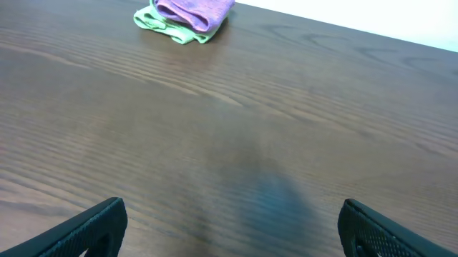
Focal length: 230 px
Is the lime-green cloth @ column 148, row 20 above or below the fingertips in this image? Above
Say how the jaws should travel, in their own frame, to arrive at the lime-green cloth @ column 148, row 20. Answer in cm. Left: 14.1 cm, up: 6.5 cm, forward: 36.5 cm
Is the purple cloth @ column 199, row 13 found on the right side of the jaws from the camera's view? No
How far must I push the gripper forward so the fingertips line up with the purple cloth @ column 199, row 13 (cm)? 33.8 cm
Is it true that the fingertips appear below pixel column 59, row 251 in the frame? No
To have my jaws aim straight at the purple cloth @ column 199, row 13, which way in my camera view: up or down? Up
